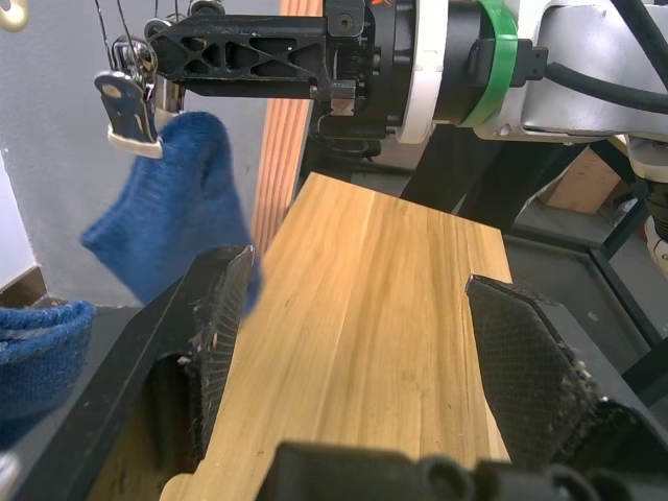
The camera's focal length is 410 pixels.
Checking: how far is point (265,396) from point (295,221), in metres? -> 0.223 metres.
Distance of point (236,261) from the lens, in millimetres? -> 86 millimetres.
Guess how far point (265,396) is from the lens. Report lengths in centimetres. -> 30.2 centimetres.
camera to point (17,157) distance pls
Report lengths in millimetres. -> 806 millimetres.
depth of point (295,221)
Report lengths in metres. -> 0.475 metres.
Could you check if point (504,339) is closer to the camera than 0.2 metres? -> Yep.
